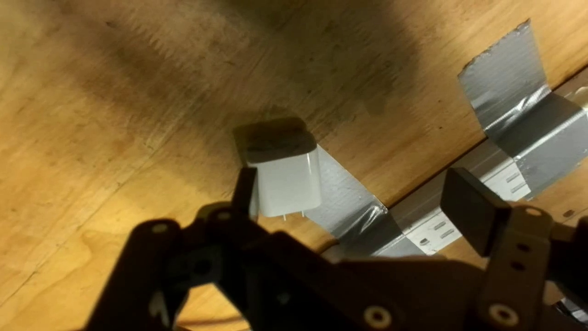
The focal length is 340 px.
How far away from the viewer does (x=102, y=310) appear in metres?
0.075

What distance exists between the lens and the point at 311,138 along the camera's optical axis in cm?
20.8

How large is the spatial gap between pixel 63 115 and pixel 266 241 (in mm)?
161

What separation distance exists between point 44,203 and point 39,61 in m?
0.094

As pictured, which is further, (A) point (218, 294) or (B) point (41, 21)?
(A) point (218, 294)

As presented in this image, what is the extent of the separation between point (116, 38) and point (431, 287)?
0.178m

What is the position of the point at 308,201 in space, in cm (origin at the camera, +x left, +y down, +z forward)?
(-0.9, 2.2, 21.5)

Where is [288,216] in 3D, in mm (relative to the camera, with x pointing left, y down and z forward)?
(5, 37, 254)

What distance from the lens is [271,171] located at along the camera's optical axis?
198 mm

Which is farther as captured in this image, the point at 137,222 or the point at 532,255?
the point at 137,222

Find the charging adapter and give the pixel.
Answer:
(291, 186)

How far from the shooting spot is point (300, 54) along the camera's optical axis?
0.189m

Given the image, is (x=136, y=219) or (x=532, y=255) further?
(x=136, y=219)

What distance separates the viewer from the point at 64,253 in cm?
24.0

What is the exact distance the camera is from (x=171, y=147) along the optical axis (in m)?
0.208

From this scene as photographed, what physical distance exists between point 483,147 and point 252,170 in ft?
0.586

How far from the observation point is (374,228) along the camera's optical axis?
26.9 cm

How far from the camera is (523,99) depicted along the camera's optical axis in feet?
0.756
